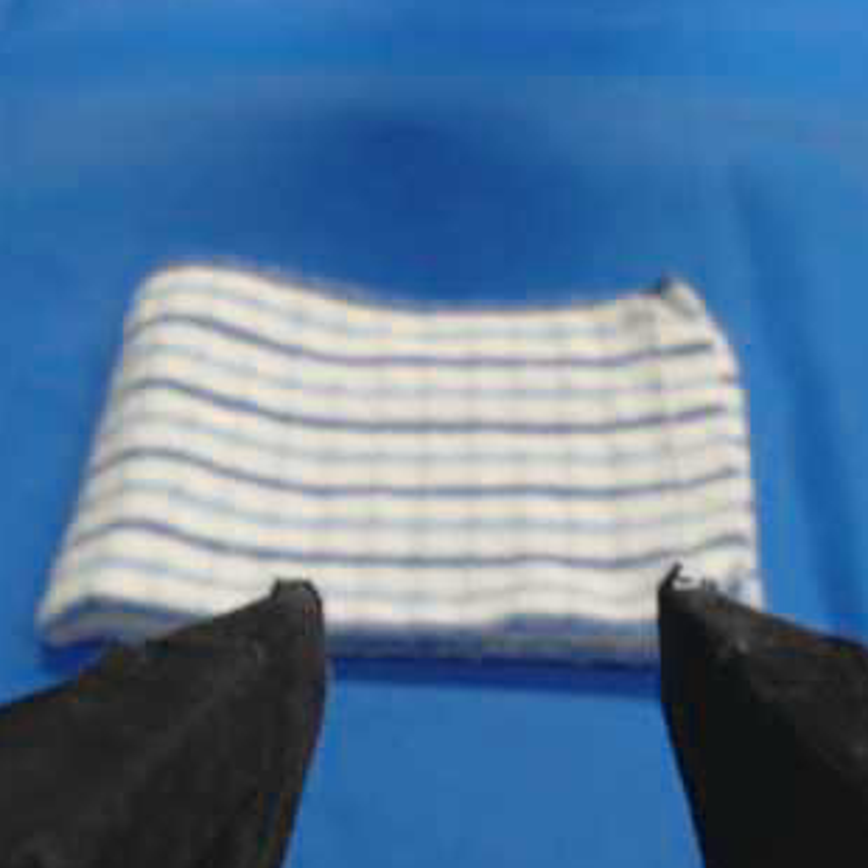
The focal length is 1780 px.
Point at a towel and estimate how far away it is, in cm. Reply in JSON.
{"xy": [485, 477], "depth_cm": 48.4}
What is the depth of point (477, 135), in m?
0.63
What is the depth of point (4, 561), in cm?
47.2
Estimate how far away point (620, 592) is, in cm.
45.1
